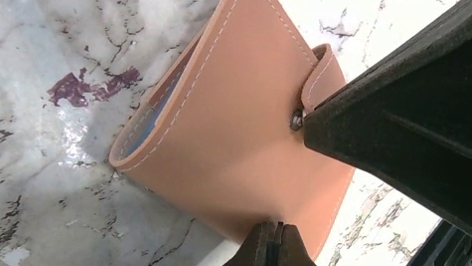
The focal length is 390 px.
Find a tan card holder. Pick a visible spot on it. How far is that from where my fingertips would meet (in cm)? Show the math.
Where the fingertips would meet: pixel (276, 233), depth ≈ 14.9 cm
Tan card holder: pixel (208, 141), depth ≈ 11.9 cm
Forward = object depth - fingertip depth = 11.9 - 14.9 = -3.0 cm
Right of the fingertips ≈ -2.0 cm
Down from the fingertips ≈ -3.2 cm
Total distance = √(forward² + right² + down²) = √((-3.0)² + (-2.0)² + (-3.2)²) = 4.8 cm
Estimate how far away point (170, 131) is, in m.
0.109
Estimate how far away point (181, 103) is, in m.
0.109
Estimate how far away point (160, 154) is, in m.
0.110
